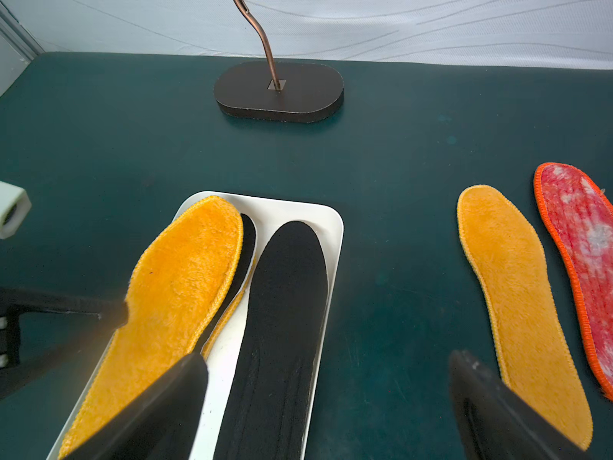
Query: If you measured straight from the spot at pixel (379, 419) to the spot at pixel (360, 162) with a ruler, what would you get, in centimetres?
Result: Approximately 28 cm.
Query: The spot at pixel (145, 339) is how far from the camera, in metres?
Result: 0.24 m, roughly.
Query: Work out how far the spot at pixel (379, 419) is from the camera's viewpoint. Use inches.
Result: 9 in from the camera.
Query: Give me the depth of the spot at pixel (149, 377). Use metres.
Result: Maybe 0.23 m.
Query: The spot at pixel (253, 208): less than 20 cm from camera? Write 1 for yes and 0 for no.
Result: 0
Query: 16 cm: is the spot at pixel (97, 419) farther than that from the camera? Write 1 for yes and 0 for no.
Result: 1
